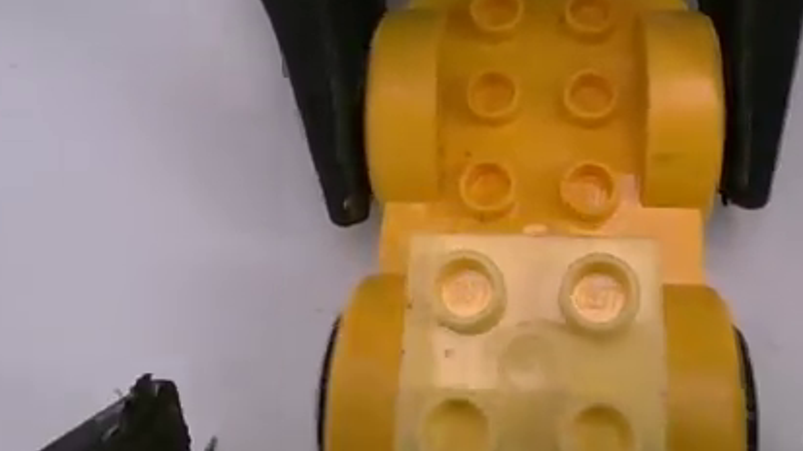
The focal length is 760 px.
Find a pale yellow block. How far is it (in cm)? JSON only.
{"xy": [533, 422], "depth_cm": 9.3}
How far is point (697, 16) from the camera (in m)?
0.122
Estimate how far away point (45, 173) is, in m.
0.153
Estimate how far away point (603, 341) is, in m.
0.095
